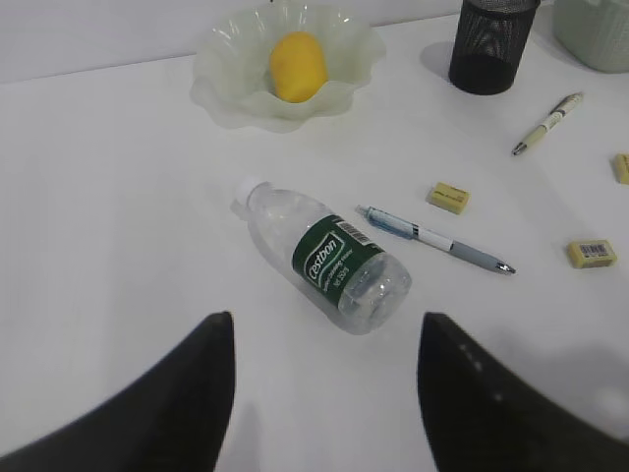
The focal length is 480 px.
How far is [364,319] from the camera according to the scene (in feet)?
1.18

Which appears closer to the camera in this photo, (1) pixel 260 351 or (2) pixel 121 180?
(1) pixel 260 351

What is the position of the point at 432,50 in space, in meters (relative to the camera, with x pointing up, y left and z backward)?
(0.222, -0.156, -0.642)

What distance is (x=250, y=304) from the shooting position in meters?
0.40

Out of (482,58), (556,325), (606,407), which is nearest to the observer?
(606,407)

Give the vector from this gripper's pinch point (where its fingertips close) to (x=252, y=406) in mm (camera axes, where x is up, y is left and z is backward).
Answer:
(-102, 47, -224)

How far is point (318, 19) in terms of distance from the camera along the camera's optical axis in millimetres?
613

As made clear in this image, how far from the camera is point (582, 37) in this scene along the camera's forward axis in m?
0.60

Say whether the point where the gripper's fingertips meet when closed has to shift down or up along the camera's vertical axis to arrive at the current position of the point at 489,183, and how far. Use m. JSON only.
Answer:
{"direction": "up", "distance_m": 0.066}

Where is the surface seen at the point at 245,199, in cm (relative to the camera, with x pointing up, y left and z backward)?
(1.8, 6.7, -46.5)

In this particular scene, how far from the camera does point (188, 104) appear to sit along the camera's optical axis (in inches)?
22.82

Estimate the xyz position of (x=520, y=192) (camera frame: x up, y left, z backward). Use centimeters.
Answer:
(2.5, -19.9, -47.1)

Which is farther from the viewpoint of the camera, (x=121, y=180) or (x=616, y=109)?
(x=616, y=109)

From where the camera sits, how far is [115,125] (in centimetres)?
55.9

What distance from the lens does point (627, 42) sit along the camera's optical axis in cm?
55.3

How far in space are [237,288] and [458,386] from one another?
0.33m

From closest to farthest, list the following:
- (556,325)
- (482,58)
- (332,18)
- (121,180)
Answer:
(556,325), (121,180), (482,58), (332,18)

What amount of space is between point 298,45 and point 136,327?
1.150 ft

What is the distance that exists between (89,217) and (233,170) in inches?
5.69

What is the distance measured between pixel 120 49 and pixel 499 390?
659mm

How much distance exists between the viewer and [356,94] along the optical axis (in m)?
0.58

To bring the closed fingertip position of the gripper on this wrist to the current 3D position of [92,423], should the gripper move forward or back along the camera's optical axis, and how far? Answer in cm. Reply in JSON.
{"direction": "back", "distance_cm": 4.8}

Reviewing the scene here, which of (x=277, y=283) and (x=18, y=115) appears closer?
(x=277, y=283)

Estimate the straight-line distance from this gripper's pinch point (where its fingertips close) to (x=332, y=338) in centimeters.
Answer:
26.3

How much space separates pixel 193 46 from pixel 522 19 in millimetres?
403

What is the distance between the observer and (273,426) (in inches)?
13.19

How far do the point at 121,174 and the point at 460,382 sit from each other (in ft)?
1.57
